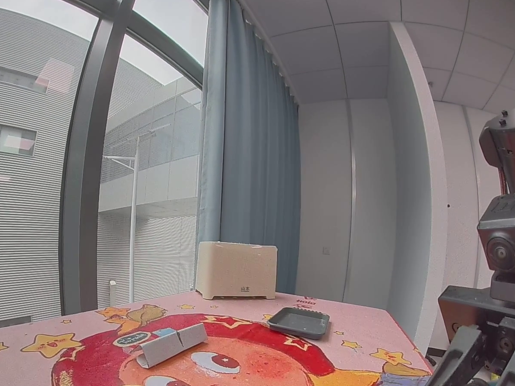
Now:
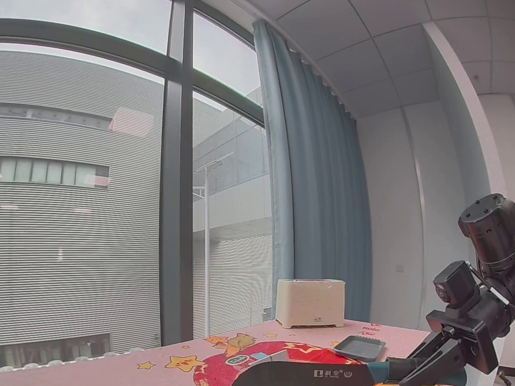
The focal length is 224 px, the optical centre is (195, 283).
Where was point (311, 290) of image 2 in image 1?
[238, 256]
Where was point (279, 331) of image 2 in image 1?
[198, 302]
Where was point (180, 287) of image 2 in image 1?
[80, 250]
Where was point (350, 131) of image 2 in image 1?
[290, 115]
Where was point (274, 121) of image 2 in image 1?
[214, 82]
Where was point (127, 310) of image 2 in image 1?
[18, 282]
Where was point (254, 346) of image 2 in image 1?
[162, 319]
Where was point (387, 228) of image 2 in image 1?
[316, 212]
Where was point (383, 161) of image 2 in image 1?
[319, 148]
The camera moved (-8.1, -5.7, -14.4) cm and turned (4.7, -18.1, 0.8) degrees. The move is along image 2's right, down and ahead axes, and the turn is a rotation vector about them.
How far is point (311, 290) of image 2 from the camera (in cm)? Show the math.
In image 1: (238, 256)
Lens distortion: too large to triangulate
Estimated depth ≈ 70.3 cm
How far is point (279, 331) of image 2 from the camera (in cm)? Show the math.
In image 1: (198, 302)
Lens distortion: small
Without the rotation = (198, 302) rotated by (-4.7, 18.1, -0.8) degrees = (272, 322)
Shift in y = 322 − 331 = -9 px, too small to triangulate
Estimated depth ≈ 69.1 cm
